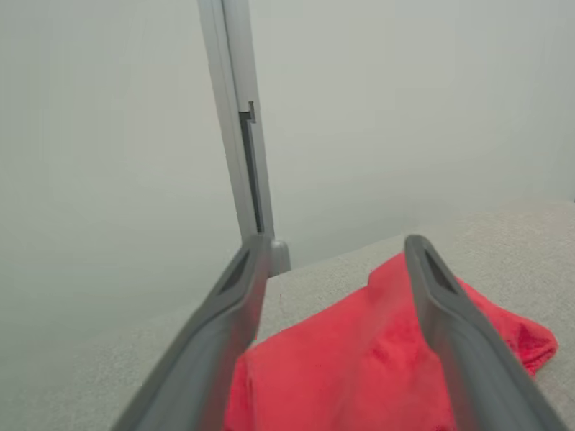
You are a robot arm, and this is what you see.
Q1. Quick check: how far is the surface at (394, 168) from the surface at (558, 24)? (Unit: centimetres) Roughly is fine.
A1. Somewhere around 48 centimetres.

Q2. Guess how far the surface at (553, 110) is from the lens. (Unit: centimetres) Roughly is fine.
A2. I'd estimate 76 centimetres.

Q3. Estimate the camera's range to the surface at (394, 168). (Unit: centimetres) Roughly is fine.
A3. Depth: 69 centimetres.

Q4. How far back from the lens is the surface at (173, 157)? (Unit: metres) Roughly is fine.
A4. Roughly 0.55 metres.

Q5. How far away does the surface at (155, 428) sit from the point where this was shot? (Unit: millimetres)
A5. Close to 59 millimetres.

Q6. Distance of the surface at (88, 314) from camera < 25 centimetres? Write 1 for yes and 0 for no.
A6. 0

